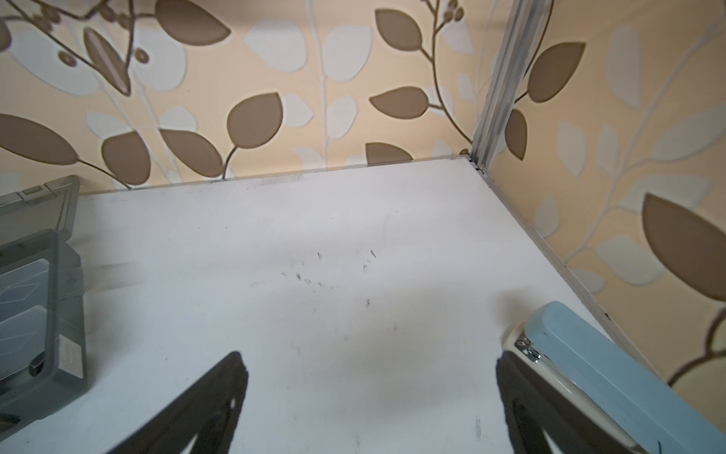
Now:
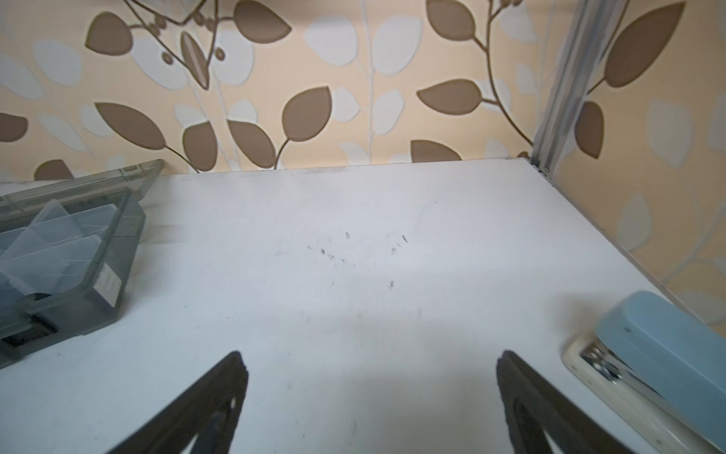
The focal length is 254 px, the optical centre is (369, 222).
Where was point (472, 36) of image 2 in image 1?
[419, 47]
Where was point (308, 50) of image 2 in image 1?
[252, 54]
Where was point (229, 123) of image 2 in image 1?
[162, 132]
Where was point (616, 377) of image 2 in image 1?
[537, 358]
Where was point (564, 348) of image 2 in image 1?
[503, 338]
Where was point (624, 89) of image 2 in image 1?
[542, 105]
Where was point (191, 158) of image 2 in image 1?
[117, 172]
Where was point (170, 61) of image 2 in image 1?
[72, 62]
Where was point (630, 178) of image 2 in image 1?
[544, 180]
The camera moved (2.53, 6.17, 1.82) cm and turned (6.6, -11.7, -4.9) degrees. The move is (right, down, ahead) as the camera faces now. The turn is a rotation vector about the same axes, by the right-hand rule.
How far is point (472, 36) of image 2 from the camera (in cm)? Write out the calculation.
Match in image 1: (419, 47)
Lens distortion: small, but non-square pixels can throw off triangulation
Depth by eye ≈ 39.2 cm
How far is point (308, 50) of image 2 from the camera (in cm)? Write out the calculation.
Match in image 1: (252, 54)
Lens distortion: small, but non-square pixels can throw off triangulation
Depth by eye ≈ 41.0 cm
